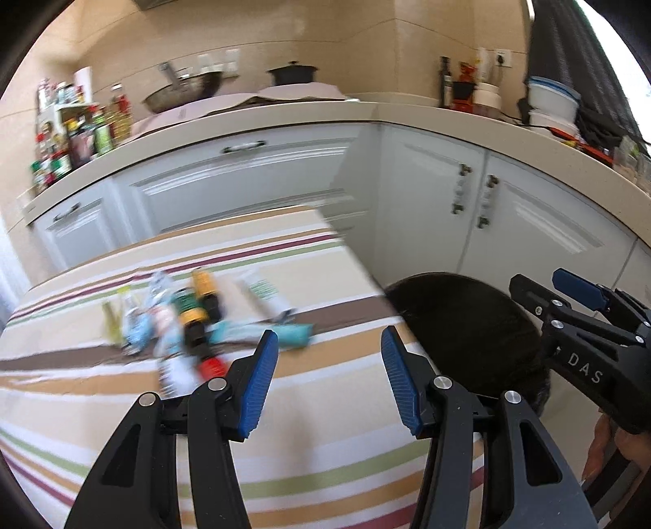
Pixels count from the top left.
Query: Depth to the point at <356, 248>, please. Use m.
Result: 0.954 m
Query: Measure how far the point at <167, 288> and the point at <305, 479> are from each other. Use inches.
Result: 9.8 in
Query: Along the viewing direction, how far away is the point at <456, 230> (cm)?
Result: 54.0 cm
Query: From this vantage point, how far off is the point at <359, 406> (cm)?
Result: 15.3 cm
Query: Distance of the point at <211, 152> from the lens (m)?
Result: 0.549 m
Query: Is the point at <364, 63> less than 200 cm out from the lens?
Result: Yes
